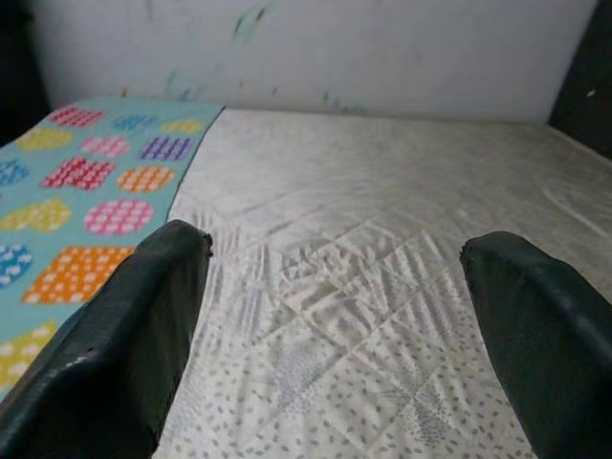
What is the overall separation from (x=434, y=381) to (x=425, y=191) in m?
0.523

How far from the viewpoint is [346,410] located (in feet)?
1.470

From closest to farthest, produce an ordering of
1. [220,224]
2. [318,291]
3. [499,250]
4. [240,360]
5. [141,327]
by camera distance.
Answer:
[141,327] → [499,250] → [240,360] → [318,291] → [220,224]

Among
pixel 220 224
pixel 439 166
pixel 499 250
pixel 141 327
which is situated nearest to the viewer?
pixel 141 327

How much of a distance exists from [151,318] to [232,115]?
1.265 metres

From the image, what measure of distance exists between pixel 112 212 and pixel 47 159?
0.307 m

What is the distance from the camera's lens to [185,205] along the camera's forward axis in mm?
799

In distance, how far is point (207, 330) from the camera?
0.533 m

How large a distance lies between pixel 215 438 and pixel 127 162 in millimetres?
721

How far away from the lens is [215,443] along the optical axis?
1.341ft

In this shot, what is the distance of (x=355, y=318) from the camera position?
1.867 ft

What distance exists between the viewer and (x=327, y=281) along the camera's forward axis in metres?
0.631

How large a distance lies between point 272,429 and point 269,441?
0.042 ft

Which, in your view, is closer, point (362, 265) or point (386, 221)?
point (362, 265)

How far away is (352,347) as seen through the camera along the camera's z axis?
52.5 cm

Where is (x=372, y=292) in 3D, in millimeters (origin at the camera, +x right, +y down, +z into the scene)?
(104, 106, 618)

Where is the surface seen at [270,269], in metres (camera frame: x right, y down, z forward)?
(-0.060, 0.073, 0.649)

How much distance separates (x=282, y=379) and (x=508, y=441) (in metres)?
0.262

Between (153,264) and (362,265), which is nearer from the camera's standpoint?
(153,264)

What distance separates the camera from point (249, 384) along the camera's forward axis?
18.44 inches

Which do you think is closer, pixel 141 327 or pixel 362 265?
pixel 141 327

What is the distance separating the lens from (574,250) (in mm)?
765

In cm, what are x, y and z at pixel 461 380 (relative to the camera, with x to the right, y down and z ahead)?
(19.6, 19.6, 49.3)
